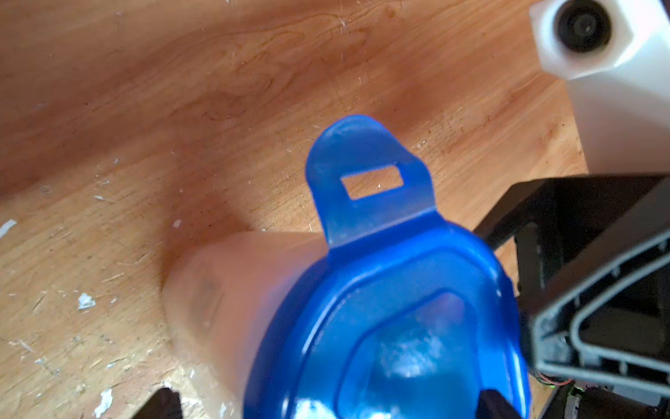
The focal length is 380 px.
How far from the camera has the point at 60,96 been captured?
0.552 ft

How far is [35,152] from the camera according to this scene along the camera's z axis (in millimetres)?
164

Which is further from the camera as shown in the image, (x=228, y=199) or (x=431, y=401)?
(x=228, y=199)

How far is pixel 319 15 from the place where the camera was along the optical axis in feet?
0.796

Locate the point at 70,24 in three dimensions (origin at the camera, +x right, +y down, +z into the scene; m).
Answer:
(-0.121, -0.079, 0.171)

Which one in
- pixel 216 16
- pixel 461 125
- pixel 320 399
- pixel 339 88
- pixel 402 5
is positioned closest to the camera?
pixel 320 399

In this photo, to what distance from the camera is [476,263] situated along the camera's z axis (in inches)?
4.50

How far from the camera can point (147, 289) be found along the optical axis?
0.188m

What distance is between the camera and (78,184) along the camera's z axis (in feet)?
0.565

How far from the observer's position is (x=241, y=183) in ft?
0.700

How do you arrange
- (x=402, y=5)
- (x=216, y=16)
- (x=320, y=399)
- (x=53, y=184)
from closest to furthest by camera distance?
(x=320, y=399) < (x=53, y=184) < (x=216, y=16) < (x=402, y=5)

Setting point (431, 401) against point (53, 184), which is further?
point (53, 184)

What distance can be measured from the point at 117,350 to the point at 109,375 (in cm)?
1.0

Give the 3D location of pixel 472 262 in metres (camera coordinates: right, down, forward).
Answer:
(0.041, 0.014, 0.114)

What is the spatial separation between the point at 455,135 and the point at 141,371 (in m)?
0.262

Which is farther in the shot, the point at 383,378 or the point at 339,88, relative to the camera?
the point at 339,88

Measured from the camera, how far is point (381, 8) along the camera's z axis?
0.887ft

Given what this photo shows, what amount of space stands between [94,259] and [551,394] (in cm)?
41.6

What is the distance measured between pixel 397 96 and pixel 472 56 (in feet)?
0.319

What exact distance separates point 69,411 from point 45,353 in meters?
0.026

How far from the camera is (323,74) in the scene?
243mm

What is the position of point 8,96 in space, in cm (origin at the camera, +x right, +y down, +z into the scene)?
(-13.8, -4.5, 15.9)

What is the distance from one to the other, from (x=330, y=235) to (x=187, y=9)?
0.542ft
